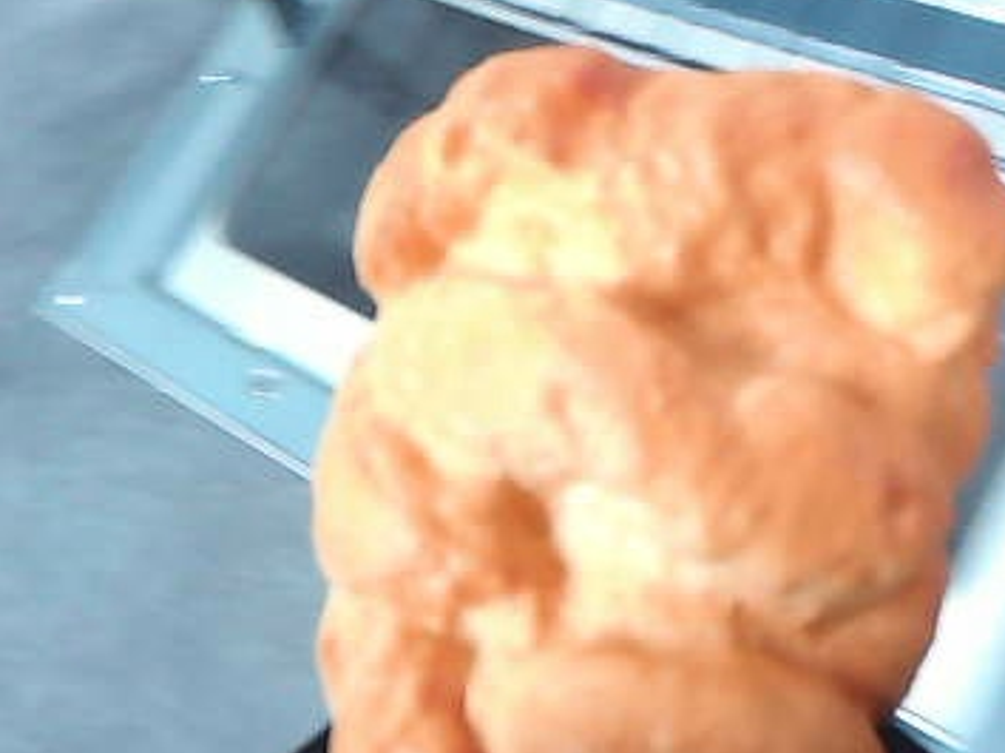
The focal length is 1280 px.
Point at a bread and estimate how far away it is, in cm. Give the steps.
Position in the image: (654, 433)
Endpoints: (316, 515), (929, 635)
Size in pixels = √((929 - 316)² + (635 - 515)²) = 625 px
Real size ≈ 4.3 cm
Depth = focal length · real size / size in pixels = 1280 · 4.3 / 625 = 8.8 cm
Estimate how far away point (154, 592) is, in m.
0.362
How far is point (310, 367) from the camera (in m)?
0.370
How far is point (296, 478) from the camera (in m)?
0.358
